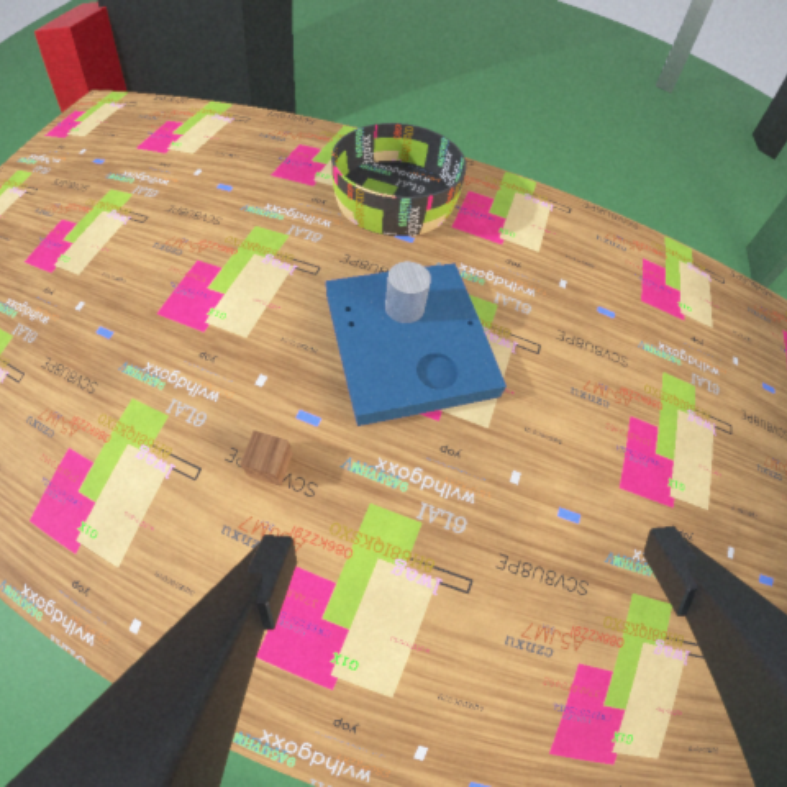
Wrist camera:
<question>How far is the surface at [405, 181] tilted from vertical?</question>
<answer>~90 degrees.</answer>
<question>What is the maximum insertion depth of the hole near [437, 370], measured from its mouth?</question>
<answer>~0.5 centimeters.</answer>
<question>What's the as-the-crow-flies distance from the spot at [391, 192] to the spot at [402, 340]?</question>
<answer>~19.6 centimeters.</answer>
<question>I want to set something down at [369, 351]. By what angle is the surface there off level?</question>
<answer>~0 degrees.</answer>
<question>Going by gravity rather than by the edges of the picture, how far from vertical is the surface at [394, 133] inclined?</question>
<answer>~2 degrees.</answer>
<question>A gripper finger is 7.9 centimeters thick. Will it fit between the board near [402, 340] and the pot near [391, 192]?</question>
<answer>No.</answer>
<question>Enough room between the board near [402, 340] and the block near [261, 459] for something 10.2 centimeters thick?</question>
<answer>No.</answer>
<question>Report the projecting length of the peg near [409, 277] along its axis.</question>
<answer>~3.7 centimeters.</answer>
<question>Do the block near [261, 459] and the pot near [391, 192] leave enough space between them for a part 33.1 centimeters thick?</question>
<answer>No.</answer>
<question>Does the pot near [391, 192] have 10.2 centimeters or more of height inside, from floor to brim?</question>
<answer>No.</answer>
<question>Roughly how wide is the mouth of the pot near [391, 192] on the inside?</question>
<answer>~12.8 centimeters.</answer>
